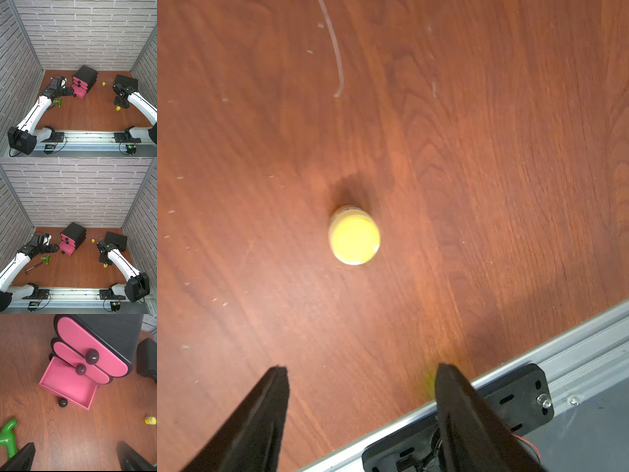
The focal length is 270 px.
the metal rail at column 611, row 327 forward distance from tips along the tool axis (inches) = 6
L/R offset from the fingertips to the metal rail at column 611, row 327 (inches) = right 10
